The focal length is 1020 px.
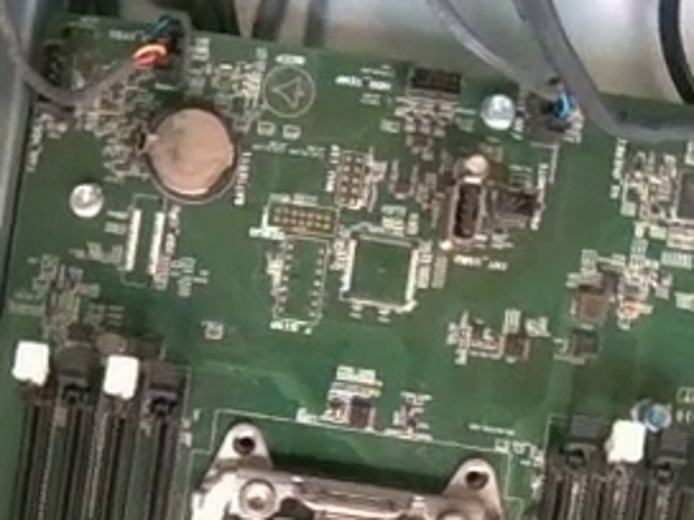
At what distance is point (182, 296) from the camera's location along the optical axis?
0.24 meters

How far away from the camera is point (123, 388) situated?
0.725 ft

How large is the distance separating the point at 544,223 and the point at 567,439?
0.171ft

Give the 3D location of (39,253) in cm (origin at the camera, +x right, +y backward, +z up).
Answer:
(-7.4, -24.0, 0.1)

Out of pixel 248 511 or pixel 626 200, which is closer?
pixel 248 511

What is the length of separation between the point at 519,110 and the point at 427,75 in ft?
0.08

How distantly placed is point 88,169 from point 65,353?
47 mm

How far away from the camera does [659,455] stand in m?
0.24

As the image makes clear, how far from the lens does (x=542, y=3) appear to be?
7.88 inches

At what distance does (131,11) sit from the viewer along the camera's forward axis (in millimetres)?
263

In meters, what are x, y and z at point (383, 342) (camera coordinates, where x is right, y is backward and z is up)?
(0.009, -0.243, -0.020)

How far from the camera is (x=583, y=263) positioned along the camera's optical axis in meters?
0.25

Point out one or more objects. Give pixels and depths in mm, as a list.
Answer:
- cpu cover (350, 505): 232 mm

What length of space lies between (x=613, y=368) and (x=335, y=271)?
0.232ft

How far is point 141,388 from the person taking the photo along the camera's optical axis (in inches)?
9.04

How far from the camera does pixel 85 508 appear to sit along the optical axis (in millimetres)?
234
